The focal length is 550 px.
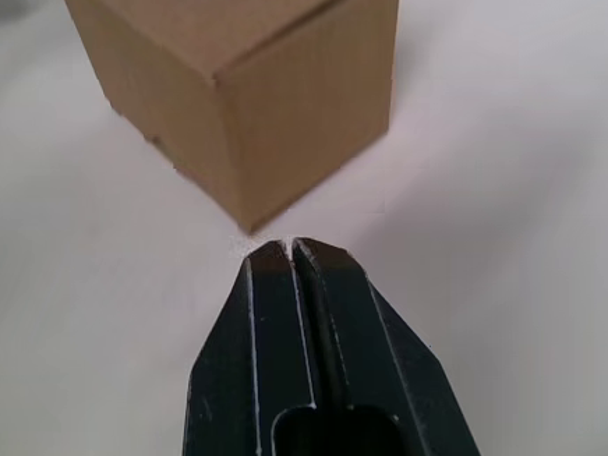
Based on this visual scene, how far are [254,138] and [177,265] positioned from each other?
50 millimetres

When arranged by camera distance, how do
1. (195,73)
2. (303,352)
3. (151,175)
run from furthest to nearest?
(151,175)
(195,73)
(303,352)

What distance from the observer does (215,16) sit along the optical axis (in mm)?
150

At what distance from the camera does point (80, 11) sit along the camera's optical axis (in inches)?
7.40

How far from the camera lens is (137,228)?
0.186m

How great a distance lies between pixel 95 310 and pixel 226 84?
8.3cm

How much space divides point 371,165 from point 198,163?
0.194ft

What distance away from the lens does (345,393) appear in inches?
2.43

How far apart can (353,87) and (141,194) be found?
8.3 cm

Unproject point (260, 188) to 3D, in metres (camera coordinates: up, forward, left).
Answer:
(0.012, 0.171, 0.014)

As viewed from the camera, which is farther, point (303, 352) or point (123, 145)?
point (123, 145)

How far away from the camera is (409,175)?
18.8cm

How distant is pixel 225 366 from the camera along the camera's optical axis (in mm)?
65

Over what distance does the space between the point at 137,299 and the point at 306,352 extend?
115 millimetres

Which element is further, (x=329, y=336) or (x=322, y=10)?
(x=322, y=10)

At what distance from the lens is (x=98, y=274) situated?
6.92 inches

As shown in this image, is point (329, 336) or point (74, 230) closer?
point (329, 336)

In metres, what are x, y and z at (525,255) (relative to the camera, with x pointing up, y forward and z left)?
(-0.008, 0.164, -0.063)

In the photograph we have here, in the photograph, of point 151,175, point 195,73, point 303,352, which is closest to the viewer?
point 303,352

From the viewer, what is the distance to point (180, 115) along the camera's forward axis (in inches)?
6.56

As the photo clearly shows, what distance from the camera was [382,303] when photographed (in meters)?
0.073

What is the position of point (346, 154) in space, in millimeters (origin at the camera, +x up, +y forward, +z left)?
(25, 191, -14)

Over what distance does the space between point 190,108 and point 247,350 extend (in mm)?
107
